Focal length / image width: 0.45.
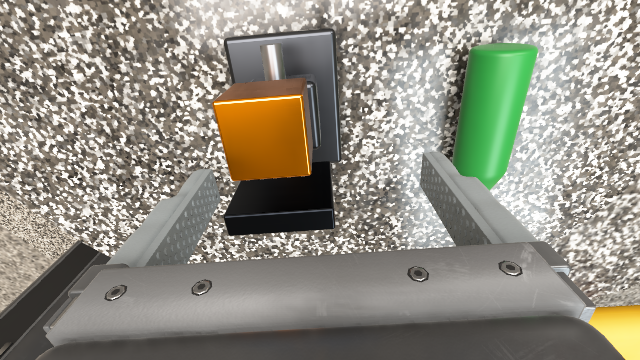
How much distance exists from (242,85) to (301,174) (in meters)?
0.071

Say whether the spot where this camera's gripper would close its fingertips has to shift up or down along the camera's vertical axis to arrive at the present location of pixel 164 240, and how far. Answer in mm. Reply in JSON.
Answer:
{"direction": "down", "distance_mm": 24}

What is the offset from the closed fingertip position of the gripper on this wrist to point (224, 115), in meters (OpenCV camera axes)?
(-0.051, -0.034, 0.001)

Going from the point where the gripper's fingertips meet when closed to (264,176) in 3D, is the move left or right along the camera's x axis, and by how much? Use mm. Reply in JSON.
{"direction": "left", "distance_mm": 33}

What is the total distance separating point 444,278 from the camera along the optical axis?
67 mm

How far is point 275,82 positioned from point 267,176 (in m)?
0.062

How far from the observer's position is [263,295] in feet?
0.221

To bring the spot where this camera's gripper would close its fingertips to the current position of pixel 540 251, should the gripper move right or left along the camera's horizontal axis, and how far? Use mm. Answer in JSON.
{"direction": "right", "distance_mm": 65}

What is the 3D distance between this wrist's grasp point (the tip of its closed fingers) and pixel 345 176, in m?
0.187

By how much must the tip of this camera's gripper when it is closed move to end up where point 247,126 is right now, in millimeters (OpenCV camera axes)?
(-39, -28, 5)

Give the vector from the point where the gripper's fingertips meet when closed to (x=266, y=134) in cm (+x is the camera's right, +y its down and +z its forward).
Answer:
(-2.9, -2.4, 0.7)

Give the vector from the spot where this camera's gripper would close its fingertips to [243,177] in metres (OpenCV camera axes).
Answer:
(-0.046, 0.000, 0.020)

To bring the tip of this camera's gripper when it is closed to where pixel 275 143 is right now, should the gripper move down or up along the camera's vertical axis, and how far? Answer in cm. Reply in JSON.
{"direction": "up", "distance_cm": 1.9}

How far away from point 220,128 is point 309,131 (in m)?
0.055

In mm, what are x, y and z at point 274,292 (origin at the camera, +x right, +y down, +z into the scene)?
(-10, 25, 68)

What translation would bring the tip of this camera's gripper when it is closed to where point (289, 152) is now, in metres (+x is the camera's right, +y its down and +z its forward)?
(-0.017, -0.014, 0.012)

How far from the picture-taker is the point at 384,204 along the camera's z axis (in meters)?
0.367

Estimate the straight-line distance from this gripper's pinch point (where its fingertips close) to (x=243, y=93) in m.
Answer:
0.065

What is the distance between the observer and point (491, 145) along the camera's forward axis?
0.909ft

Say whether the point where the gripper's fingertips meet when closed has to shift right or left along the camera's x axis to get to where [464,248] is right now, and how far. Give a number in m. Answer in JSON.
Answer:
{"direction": "right", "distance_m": 0.037}
